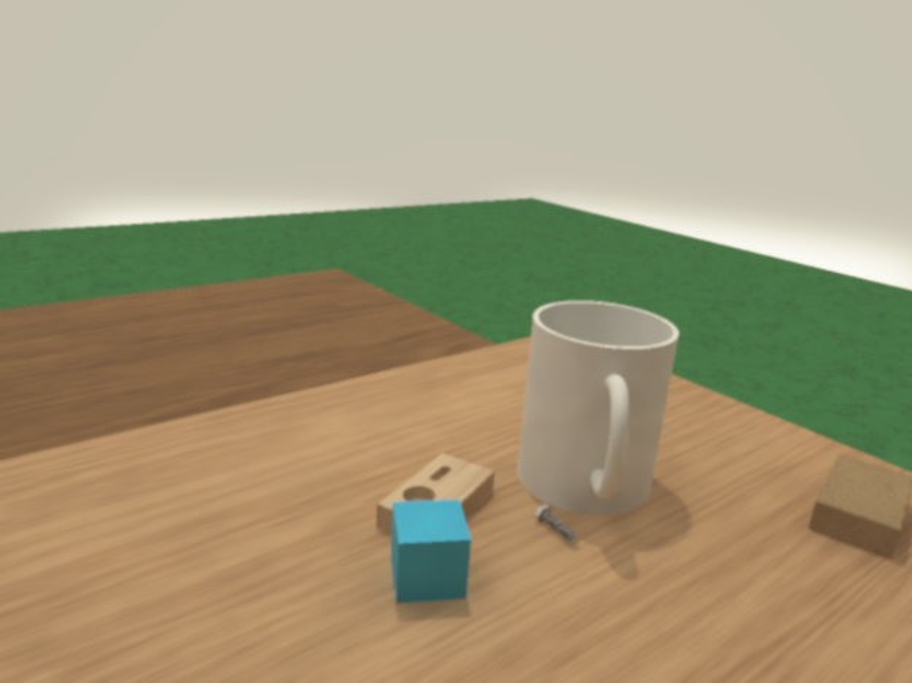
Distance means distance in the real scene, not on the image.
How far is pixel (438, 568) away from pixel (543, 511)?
approximately 9.5 cm
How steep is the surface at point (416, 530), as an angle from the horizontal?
approximately 0 degrees
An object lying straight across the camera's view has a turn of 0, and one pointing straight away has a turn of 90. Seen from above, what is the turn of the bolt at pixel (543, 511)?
approximately 58 degrees
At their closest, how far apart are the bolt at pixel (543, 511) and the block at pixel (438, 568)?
approximately 5.9 cm
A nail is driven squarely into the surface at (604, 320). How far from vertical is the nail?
approximately 90 degrees
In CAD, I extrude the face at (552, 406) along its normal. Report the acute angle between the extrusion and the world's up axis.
approximately 90 degrees
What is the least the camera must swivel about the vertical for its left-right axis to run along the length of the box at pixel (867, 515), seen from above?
approximately 54 degrees
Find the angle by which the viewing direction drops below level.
approximately 20 degrees
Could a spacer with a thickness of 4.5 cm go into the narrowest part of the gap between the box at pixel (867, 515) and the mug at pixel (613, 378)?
yep
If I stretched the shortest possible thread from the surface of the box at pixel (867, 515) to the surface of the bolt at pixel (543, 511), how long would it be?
approximately 15.0 cm
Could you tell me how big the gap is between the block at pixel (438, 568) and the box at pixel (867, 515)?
approximately 22.2 cm
